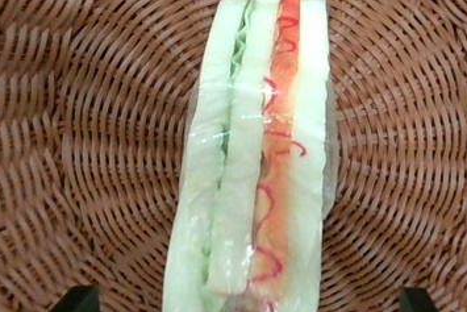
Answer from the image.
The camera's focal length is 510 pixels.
(1) need to line the fingers up with the basket at (458, 74), which way, left or right?
Solution: right
(2) Vertically, in the tool's frame, how far is it from the tool tip's line to the basket at (458, 74)? I need it in metres. Roughly is fine.
Solution: up: 0.06
